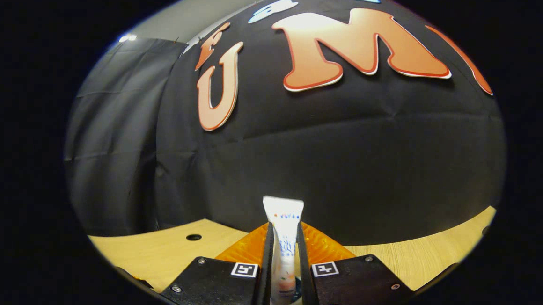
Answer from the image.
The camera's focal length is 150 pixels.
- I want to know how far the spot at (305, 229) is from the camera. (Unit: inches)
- It's about 4.6 inches away.
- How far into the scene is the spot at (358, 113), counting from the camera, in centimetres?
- The camera is 20.6 centimetres from the spot at (358, 113).
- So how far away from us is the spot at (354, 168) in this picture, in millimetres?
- It's roughly 223 millimetres from the lens.
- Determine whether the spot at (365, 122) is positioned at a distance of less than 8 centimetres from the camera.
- No
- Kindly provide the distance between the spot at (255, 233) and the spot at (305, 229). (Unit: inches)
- The distance is about 1.8 inches.
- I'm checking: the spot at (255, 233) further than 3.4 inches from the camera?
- Yes
